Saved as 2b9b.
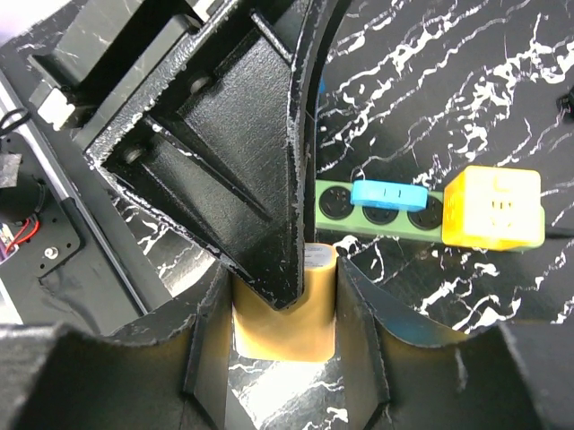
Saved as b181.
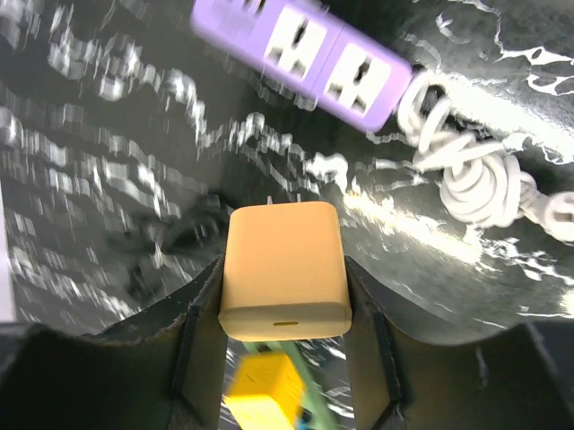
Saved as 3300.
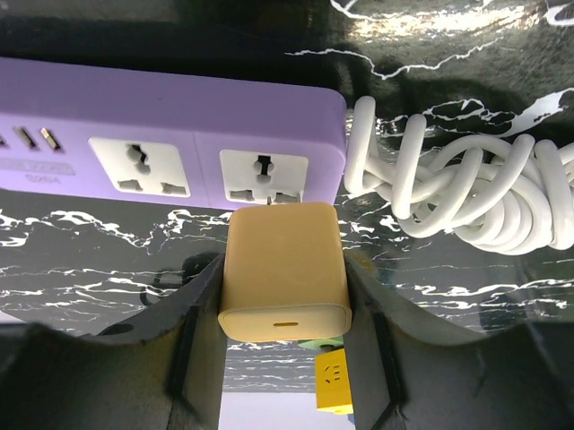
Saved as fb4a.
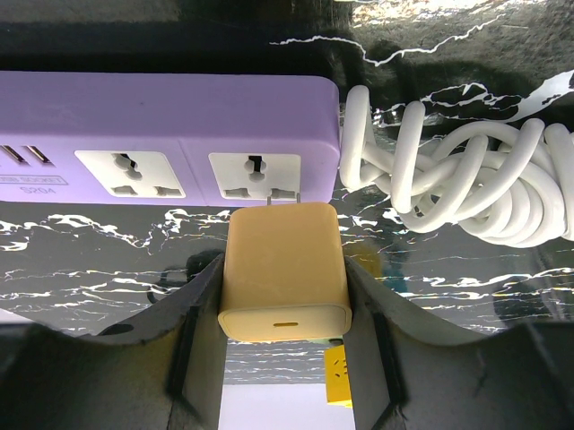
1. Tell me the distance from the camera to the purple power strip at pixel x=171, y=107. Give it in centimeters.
12.8
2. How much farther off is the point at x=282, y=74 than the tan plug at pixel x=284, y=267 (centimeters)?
2.3
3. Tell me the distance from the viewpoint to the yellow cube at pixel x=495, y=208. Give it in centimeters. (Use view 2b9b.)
28.3
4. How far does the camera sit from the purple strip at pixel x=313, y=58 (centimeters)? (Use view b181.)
24.1
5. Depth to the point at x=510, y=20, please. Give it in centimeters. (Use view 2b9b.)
41.6
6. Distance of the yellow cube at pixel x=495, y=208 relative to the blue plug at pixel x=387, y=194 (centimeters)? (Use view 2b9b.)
8.6
